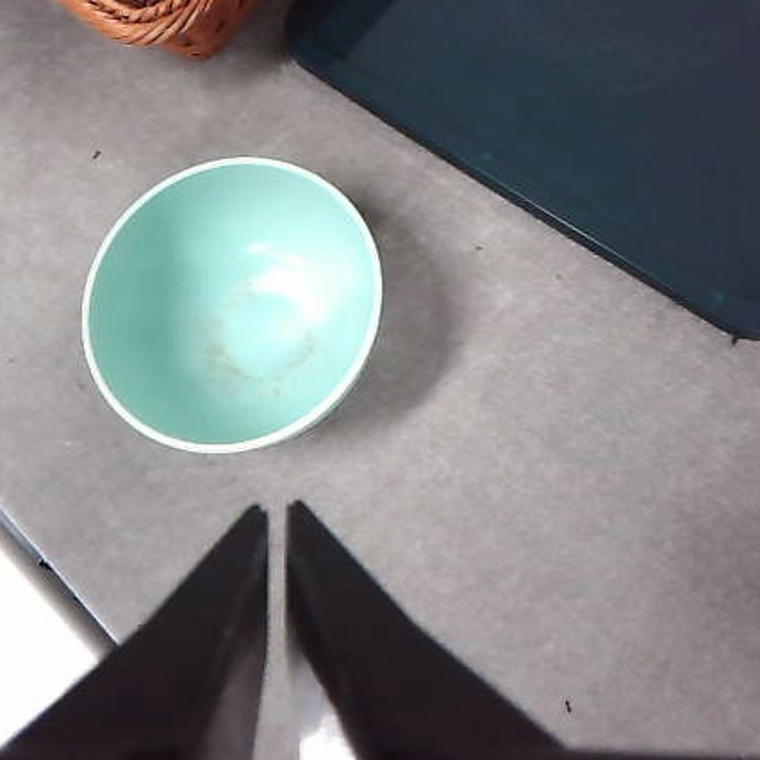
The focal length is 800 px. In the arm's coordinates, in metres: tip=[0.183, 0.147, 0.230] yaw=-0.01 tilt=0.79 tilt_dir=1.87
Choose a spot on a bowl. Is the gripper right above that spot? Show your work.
Bowl: at (232, 289)
Going straight down, the gripper lands at: (423, 604)
Error right in the image ≈ -0.076 m
Error up in the image ≈ 0.135 m
Image right, in the arm's axes = (cos(yaw), sin(yaw)) = (cos(-0.01), sin(-0.01)) = (1.000, -0.010)
Image up, in the arm's axes = (-sin(yaw), cos(yaw)) = (0.010, 1.000)
Move = error right · image right + error up · image up = -0.076 · (1.000, -0.010) + 0.135 · (0.010, 1.000) = (-0.075, 0.136) m
Target = tip + move = (0.183, 0.147) + (-0.075, 0.136) = (0.108, 0.283) m
Length of the move = √((-0.075)² + 0.136²) = 0.155 m
Lined up (within 0.02 m)? 0.155 ≥ 0.02, so no
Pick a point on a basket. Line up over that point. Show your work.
Basket: at (184, 4)
Going straight down, the gripper lands at: (423, 604)
Error right in the image ≈ -0.080 m
Error up in the image ≈ 0.242 m
Image right, in the arm's axes = (cos(yaw), sin(yaw)) = (cos(-0.01), sin(-0.01)) = (1.000, -0.010)
Image up, in the arm's axes = (-sin(yaw), cos(yaw)) = (0.010, 1.000)
Move = error right · image right + error up · image up = -0.080 · (1.000, -0.010) + 0.242 · (0.010, 1.000) = (-0.078, 0.243) m
Target = tip + move = (0.183, 0.147) + (-0.078, 0.243) = (0.105, 0.390) m
Length of the move = √((-0.078)² + 0.243²) = 0.255 m
Lined up to begin with (within 0.02 m)? 0.255 ≥ 0.02, so no
